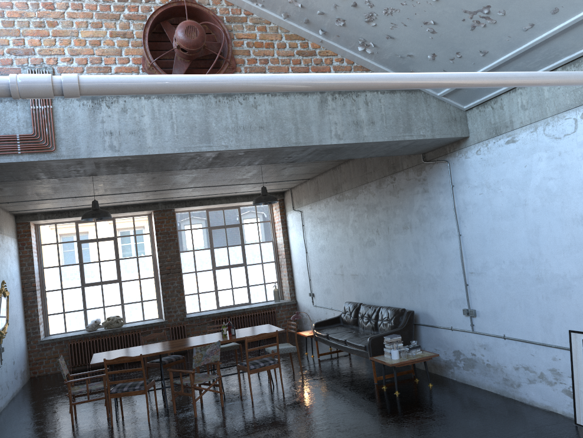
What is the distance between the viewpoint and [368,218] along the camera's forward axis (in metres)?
9.95

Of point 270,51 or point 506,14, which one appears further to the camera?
point 270,51

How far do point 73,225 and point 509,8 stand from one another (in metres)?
12.0

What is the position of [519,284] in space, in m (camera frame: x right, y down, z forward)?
(2.77, 0.79, 6.33)

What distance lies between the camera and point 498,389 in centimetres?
688

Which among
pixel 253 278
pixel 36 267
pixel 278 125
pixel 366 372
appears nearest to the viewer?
pixel 278 125

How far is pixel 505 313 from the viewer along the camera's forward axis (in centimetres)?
662

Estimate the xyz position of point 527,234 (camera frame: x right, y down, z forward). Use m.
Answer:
(2.77, 0.18, 6.13)

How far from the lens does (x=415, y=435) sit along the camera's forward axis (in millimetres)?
5824

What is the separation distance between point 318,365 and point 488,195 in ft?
16.1

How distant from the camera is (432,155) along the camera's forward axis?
7.78 metres

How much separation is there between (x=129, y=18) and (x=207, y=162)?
182cm

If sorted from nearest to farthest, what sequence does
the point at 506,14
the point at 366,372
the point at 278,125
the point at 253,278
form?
the point at 506,14
the point at 278,125
the point at 366,372
the point at 253,278

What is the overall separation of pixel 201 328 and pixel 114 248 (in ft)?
10.5

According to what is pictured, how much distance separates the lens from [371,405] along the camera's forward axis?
7.11 m

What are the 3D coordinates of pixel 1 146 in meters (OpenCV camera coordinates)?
(-2.86, -0.72, 5.16)

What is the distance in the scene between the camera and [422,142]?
695 centimetres

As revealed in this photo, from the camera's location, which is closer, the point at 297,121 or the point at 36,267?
the point at 297,121

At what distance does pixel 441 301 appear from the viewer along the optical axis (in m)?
7.93

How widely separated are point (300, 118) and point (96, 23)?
97.1 inches

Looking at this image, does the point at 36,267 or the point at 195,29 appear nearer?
the point at 195,29

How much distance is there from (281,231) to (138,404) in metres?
7.07

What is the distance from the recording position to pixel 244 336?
877cm
